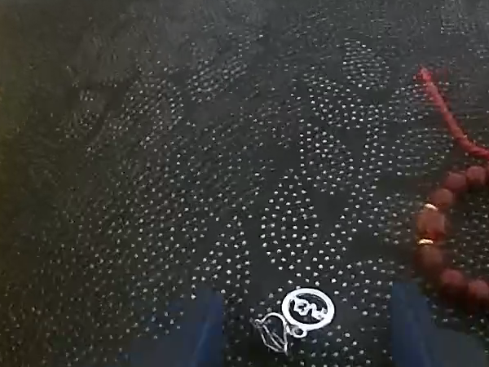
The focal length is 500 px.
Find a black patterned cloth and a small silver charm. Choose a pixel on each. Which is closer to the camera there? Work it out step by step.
Black patterned cloth: pixel (208, 109), depth: about 17.6 cm
Small silver charm: pixel (307, 311), depth: about 12.6 cm
Comparison: 12.6 < 17.6
Closer: small silver charm
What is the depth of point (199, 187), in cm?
15.4
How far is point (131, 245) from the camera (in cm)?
14.2
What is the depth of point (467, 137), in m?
0.162
